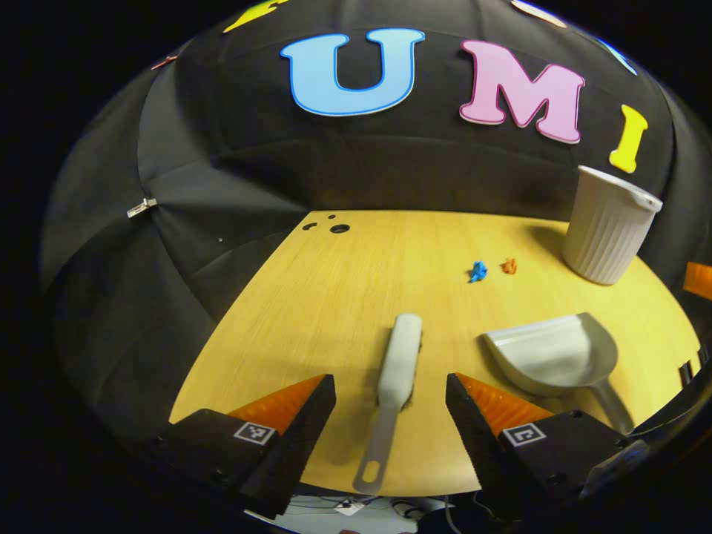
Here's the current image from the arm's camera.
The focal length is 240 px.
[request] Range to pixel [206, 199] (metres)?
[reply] about 0.541 metres
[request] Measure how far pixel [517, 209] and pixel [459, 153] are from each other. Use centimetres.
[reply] about 27.8 centimetres
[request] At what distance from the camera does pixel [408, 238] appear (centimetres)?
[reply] about 52.5 centimetres
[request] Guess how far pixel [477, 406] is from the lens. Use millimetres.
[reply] about 84 millimetres
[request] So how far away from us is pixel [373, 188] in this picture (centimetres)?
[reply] about 59.9 centimetres
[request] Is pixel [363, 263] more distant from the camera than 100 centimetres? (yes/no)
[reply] no
